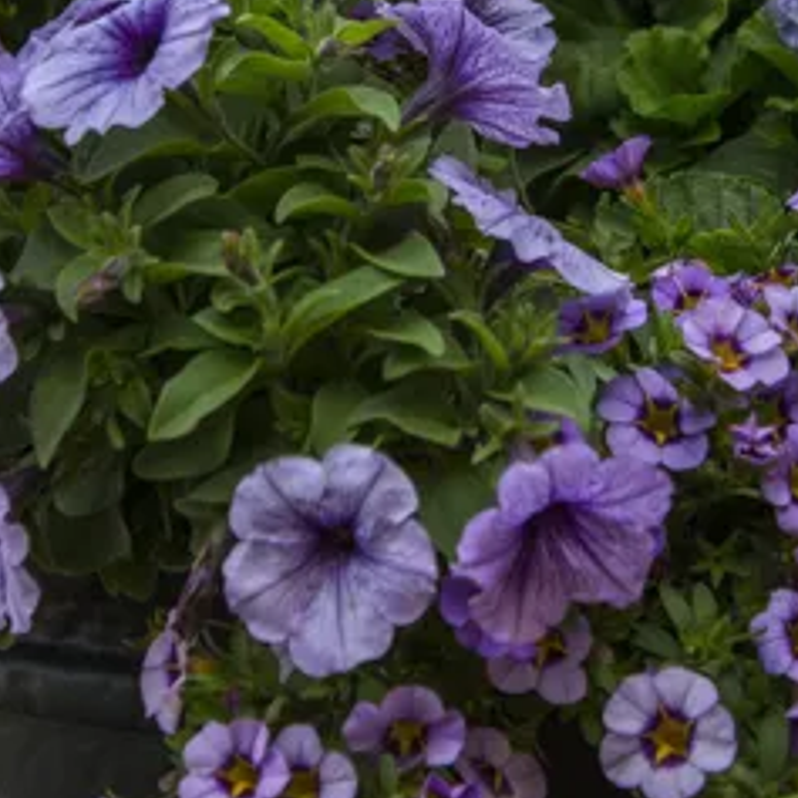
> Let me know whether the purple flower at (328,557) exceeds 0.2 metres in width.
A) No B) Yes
A)
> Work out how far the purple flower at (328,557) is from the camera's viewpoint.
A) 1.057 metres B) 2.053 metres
A)
